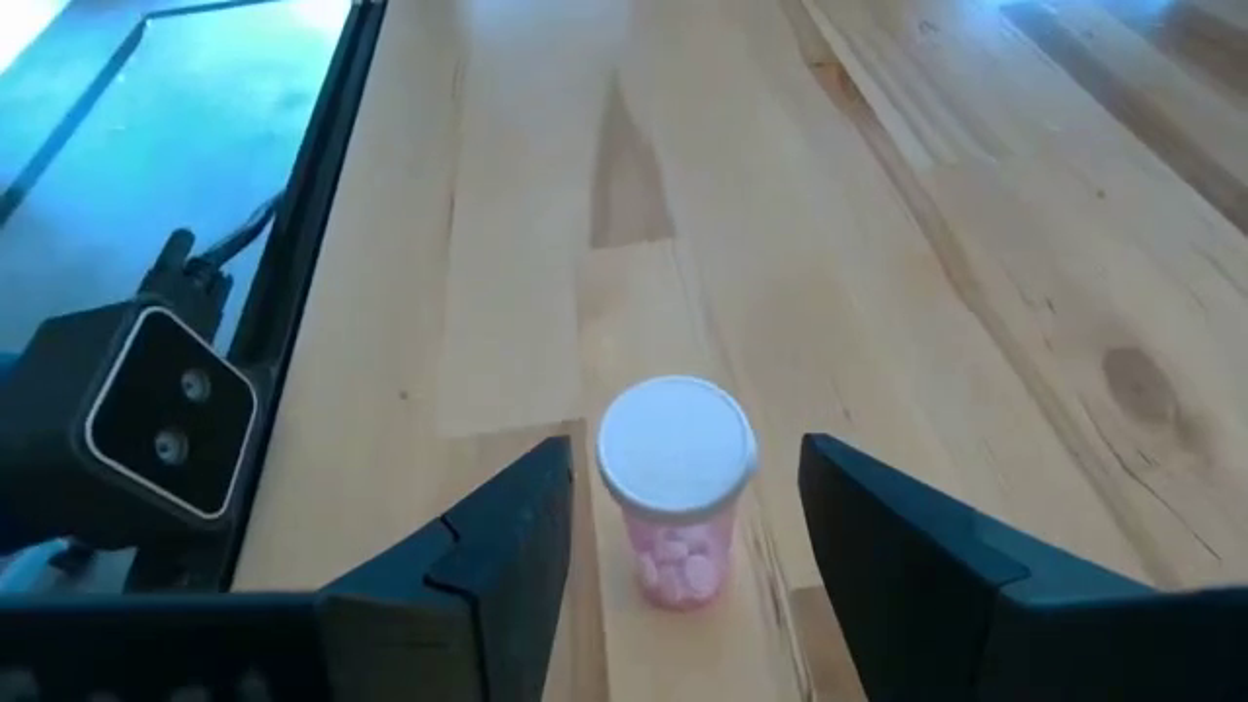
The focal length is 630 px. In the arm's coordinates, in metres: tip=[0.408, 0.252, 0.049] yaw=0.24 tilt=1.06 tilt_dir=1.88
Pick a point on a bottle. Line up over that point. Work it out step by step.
Bottle: at (675, 486)
Spot straight below the gripper: (698, 459)
Offset right in the image ~ -0.005 m
Offset up in the image ~ -0.006 m
Image right, in the arm's axes = (cos(yaw), sin(yaw)) = (cos(0.24), sin(0.24)) = (0.971, 0.238)
Image up, in the arm's axes = (-sin(yaw), cos(yaw)) = (-0.238, 0.971)
Move = offset right * image right + offset up * image up = -0.005 * (0.971, 0.238) + (-0.006) * (-0.238, 0.971) = (-0.003, -0.007) m
Goal = tip + move = (0.408, 0.252) + (-0.003, -0.007) = (0.405, 0.245) m
Distance to move = sqrt((-0.003)**2 + (-0.007)**2) = 0.008 m
Lined up to begin with (within 0.02 m)? 0.008 < 0.02, so yes
